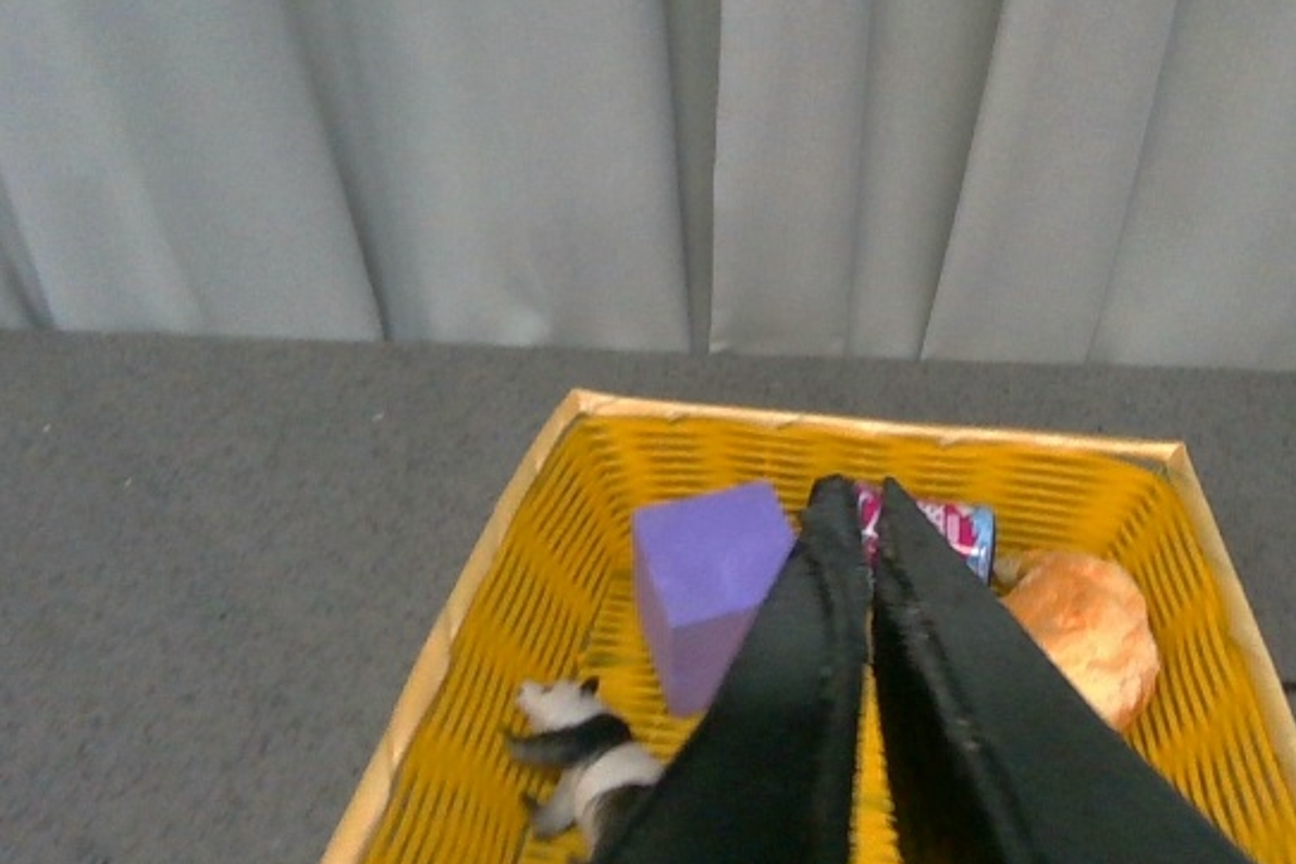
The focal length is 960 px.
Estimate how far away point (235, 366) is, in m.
0.553
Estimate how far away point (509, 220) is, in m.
0.528
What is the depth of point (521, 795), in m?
0.330
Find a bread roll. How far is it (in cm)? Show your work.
Pixel: (1080, 602)
Endpoints: (1034, 551), (1151, 689)
Size in the image = √((1151 - 1034)² + (689 - 551)²) = 181 px
Real size ≈ 7.0 cm
Depth = focal length × real size / size in the image = 960 × 7.0 / 181 = 37.1 cm
